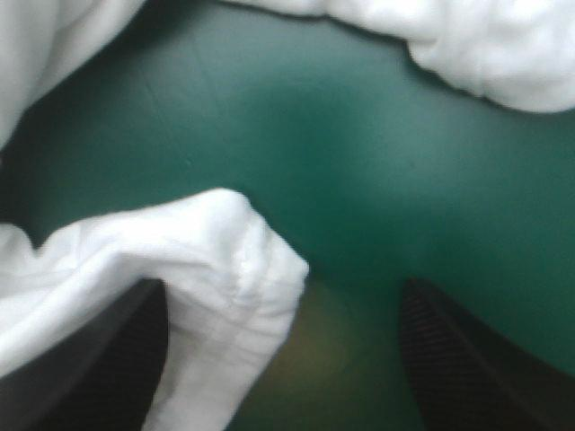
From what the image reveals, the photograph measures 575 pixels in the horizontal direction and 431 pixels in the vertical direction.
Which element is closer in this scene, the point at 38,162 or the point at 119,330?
the point at 119,330

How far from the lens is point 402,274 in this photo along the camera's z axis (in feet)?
0.384

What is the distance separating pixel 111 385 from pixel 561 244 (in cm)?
10.8

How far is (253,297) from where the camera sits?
11.2 centimetres

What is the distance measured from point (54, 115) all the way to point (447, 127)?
0.098 m

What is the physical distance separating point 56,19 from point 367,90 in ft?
0.236

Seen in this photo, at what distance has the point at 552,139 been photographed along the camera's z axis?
10.7 cm

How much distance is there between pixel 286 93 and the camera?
107 mm

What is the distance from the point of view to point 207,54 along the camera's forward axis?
0.355 feet

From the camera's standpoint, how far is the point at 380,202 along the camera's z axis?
0.113 m

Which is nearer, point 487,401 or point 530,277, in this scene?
point 487,401

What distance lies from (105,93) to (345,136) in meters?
0.061

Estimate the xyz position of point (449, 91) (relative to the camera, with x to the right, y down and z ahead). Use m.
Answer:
(0.040, -0.025, 0.107)

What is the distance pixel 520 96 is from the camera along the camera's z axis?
0.102m

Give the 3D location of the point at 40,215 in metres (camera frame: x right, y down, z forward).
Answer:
(-0.065, 0.006, 0.120)

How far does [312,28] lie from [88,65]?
0.184 ft

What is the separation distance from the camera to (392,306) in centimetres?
11.9

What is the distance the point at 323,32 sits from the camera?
0.104 meters

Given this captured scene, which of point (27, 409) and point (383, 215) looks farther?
point (383, 215)

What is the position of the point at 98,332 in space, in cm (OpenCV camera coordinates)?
(-3.6, 2.7, 8.8)

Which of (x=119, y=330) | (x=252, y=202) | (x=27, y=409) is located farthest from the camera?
(x=252, y=202)

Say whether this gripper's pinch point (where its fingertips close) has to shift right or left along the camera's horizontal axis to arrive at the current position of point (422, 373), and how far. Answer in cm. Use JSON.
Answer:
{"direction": "right", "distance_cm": 3.1}

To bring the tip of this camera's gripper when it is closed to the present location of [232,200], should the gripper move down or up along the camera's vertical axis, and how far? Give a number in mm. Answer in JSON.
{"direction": "up", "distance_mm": 30}

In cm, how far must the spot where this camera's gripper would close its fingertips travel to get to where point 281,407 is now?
3.1

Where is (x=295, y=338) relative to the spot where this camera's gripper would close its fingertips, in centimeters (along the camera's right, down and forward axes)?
(0.1, 0.8, 0.3)

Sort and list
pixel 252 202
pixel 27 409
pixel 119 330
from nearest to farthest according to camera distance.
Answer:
pixel 27 409 < pixel 119 330 < pixel 252 202

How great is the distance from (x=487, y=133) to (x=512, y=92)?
0.011 m
